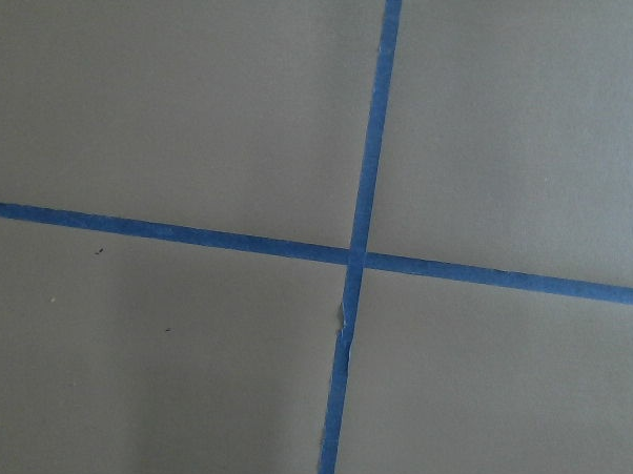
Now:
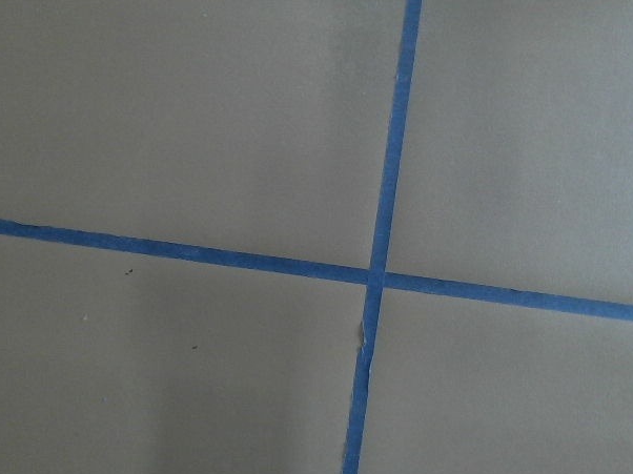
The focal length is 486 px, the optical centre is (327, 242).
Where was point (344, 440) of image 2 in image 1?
[323, 426]
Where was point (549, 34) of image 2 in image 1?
[537, 6]
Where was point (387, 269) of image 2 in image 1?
[368, 249]
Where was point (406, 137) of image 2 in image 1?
[389, 112]
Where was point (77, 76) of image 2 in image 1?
[44, 46]
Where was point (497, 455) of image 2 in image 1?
[480, 440]
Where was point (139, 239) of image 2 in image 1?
[110, 217]
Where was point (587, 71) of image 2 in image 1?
[575, 45]
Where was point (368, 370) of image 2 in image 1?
[348, 353]
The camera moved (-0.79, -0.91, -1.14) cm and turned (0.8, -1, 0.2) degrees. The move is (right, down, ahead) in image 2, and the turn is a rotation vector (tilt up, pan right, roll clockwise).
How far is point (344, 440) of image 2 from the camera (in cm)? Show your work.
Match in image 1: (323, 426)
Lens distortion: small
With the camera's turn undone = (323, 426) rotated by (-0.8, 1, -0.2) degrees = (332, 434)
Shift in x = 332 − 344 = -12 px
Pixels from centre = 332 − 327 = 5 px
Depth = (focal length × move right − pixels from centre × move ahead) ÷ shift = (486 × (-0.79) − 5 × (-1.14)) ÷ (-12) = (-383.94 − (-5.7)) ÷ (-12) = -378.24 ÷ (-12) = 31.5 cm
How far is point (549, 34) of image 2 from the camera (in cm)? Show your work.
Match in image 1: (537, 6)
Lens distortion: small
With the camera's turn undone = (537, 6) rotated by (-0.8, 1, -0.2) degrees = (545, 12)
Shift in y = 12 − 34 = -22 px
Pixels from centre = 12 − 242 = -230 px
Depth = (focal length × move down − pixels from centre × move ahead) ÷ shift = (486 × (-0.91) − (-230) × (-1.14)) ÷ (-22) = (-442.26 − 262.2) ÷ (-22) = -704.46 ÷ (-22) = 32.0 cm
